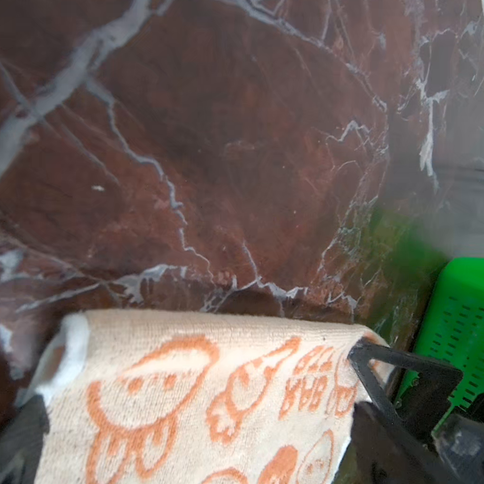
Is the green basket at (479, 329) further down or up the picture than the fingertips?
up
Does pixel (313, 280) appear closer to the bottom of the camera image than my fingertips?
no
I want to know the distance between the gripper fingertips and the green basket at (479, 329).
32.3 centimetres
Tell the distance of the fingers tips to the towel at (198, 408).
4.7 centimetres
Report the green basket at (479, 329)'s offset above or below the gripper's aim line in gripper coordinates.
down: 11.0 centimetres
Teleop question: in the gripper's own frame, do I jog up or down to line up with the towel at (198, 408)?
down
